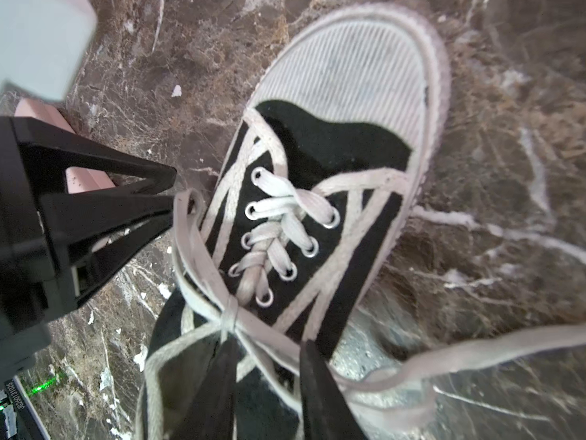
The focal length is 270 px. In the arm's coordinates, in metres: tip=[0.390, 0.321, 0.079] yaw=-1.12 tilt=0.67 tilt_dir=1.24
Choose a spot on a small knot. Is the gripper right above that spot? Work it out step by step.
Small knot: pixel (230, 315)
Spot straight below the gripper: (277, 343)
Gap right in the image ≈ -0.018 m
Gap up in the image ≈ 0.010 m
Image right, in the arm's axes = (cos(yaw), sin(yaw)) = (cos(-1.12), sin(-1.12)) = (0.436, -0.900)
Image up, in the arm's axes = (-sin(yaw), cos(yaw)) = (0.900, 0.436)
Move = gap right × image right + gap up × image up = -0.018 × (0.436, -0.900) + 0.010 × (0.900, 0.436) = (0.001, 0.021) m
Target = tip + move = (0.390, 0.321) + (0.001, 0.021) = (0.391, 0.342) m
Length of the move = √(0.001² + 0.021²) = 0.021 m
Lined up (within 0.02 m)? 0.021 ≥ 0.02, so no
